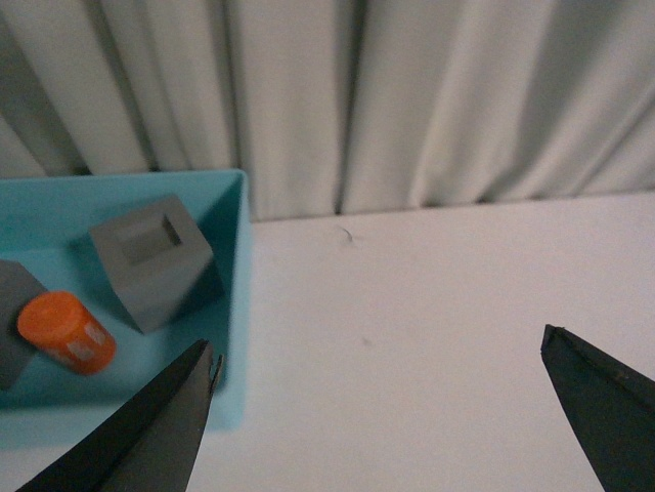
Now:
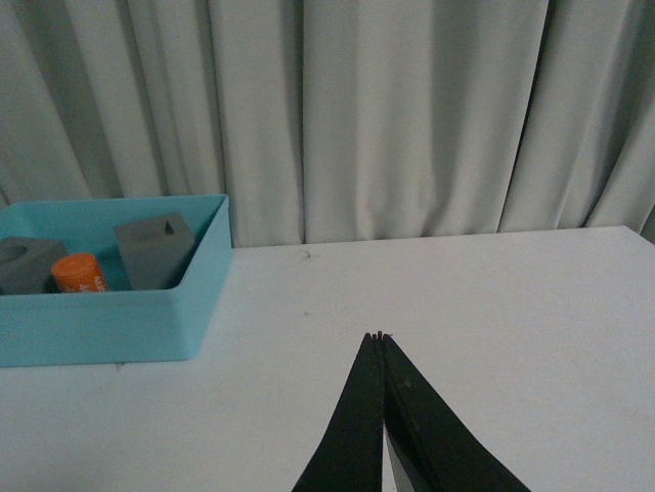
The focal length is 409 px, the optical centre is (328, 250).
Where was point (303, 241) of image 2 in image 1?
[337, 211]
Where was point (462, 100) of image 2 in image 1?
[600, 38]
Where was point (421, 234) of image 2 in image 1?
[481, 198]
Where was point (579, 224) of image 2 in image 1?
out of view
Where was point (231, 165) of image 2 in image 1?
[251, 132]
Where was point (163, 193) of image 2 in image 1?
[149, 166]
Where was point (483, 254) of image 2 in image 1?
[562, 233]
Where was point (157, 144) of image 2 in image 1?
[131, 96]
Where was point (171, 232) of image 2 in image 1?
[176, 239]
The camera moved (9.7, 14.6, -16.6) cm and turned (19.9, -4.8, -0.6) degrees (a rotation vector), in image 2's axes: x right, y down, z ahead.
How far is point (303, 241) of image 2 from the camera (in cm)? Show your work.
In image 1: (337, 211)
Lens distortion: small
Corrected for the turn = (337, 211) rotated by (-19.9, 4.8, 0.6) degrees = (372, 356)
Disparity in y = 356 - 241 = 115 px
Pixels from centre = 356 - 250 = 106 px
Depth = (focal length · move down - pixels from centre · move ahead) / disparity = (409 · 14.6 - 106 · (-16.6)) / 115 = (5971.4 - (-1759.6)) / 115 = 7731 / 115 = 67.2 cm
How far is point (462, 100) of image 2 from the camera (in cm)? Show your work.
In image 1: (600, 38)
Lens distortion: small
Corrected for the turn = (600, 38) rotated by (-19.9, 4.8, 0.6) degrees = (620, 192)
Disparity in x = 620 - 462 = 158 px
Pixels from centre = 620 - 328 = 292 px
Depth = (focal length · move right - pixels from centre · move ahead) / disparity = (409 · 9.7 - 292 · (-16.6)) / 158 = (3967.3 - (-4847.2)) / 158 = 8814.5 / 158 = 55.8 cm
